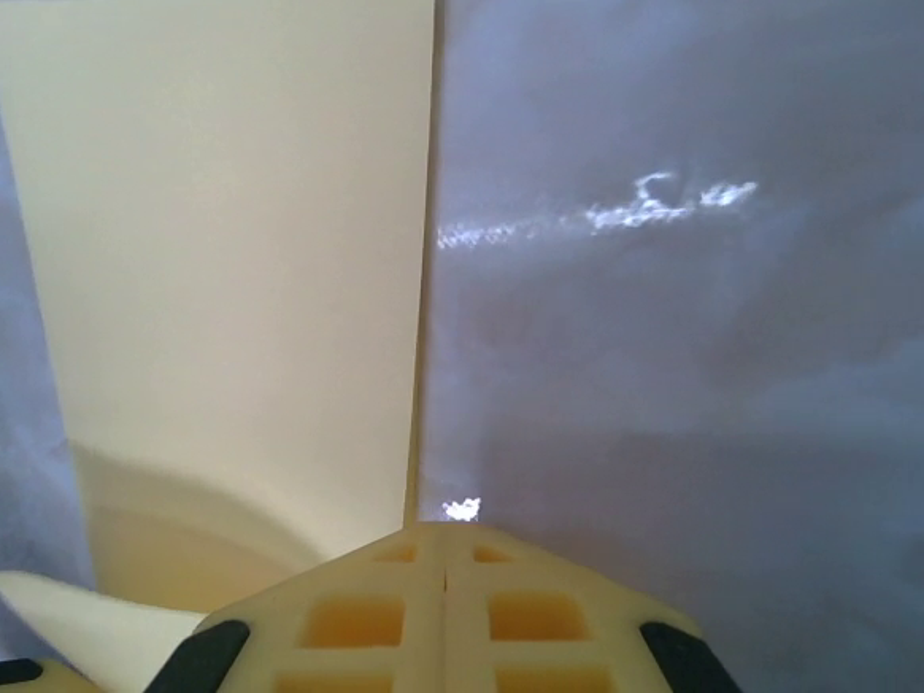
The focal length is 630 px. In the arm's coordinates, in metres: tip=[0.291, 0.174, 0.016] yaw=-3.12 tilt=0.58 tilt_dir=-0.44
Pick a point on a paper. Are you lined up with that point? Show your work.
Paper: pixel (219, 148)
Where the gripper would land: (469, 535)
Gap right in the image: about -0.047 m
Gap up in the image: about 0.061 m
Image right, in the arm's axes = (cos(yaw), sin(yaw)) = (cos(-3.12), sin(-3.12)) = (-1.000, -0.022)
Image up, in the arm's axes = (-sin(yaw), cos(yaw)) = (0.022, -1.000)
Move = gap right * image right + gap up * image up = -0.047 * (-1.000, -0.022) + 0.061 * (0.022, -1.000) = (0.048, -0.060) m
Goal = tip + move = (0.291, 0.174) + (0.048, -0.060) = (0.339, 0.114) m
Distance to move = sqrt(0.048^2 + (-0.060)^2) = 0.077 m
Lined up (within 0.02 m)? 0.077 >= 0.02, so no
